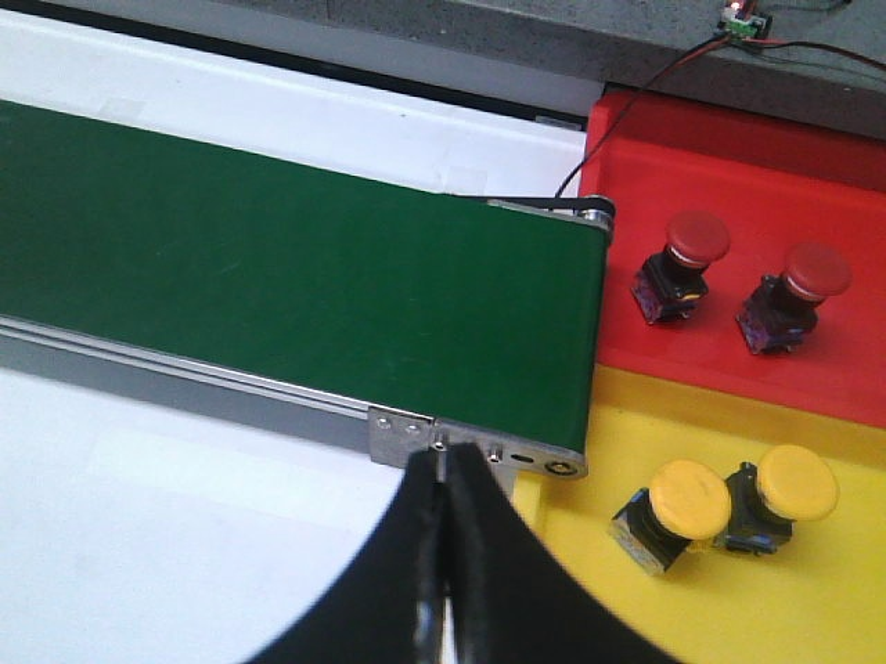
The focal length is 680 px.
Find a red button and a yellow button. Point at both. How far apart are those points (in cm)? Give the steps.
Red button: pixel (697, 234), depth ~ 41.3 cm
Yellow button: pixel (690, 501), depth ~ 32.3 cm
Offset across the image ~ 14.2 cm
Depth offset = 41.3 - 32.3 = 9.0 cm
Distance = sqrt(offset across the image**2 + depth offset**2) = sqrt(14.2**2 + 9.0**2) = 16.8 cm
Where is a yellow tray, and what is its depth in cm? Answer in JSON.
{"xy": [807, 602], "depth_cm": 37.3}
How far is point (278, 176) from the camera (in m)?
0.425
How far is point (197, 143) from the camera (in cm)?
43.5
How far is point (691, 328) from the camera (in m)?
0.467
